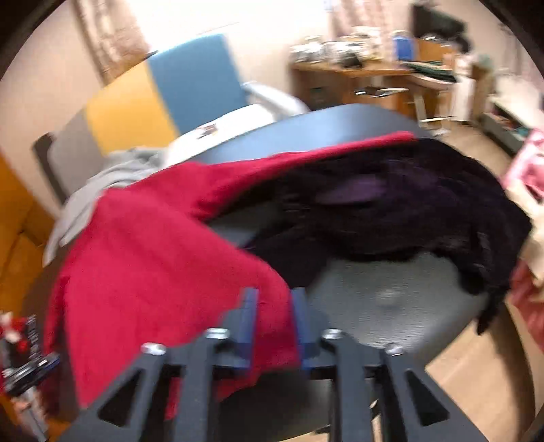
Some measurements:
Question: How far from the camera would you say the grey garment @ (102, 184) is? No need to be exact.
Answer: 64 cm.

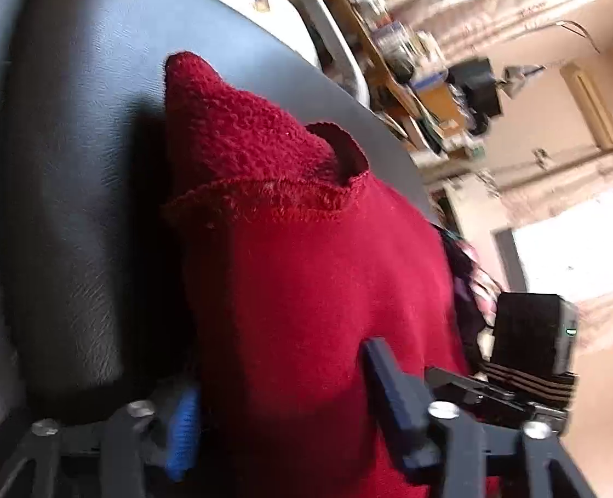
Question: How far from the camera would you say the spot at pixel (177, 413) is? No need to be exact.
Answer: 8 cm.

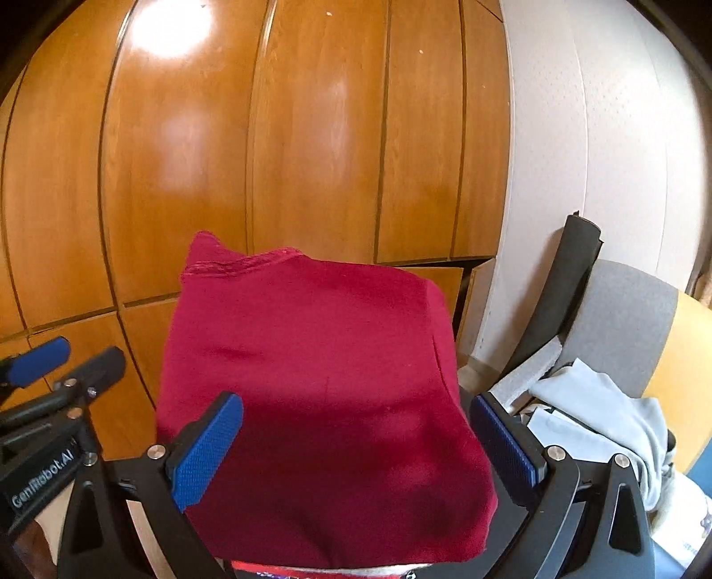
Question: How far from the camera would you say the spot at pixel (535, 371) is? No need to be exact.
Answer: 68 cm.

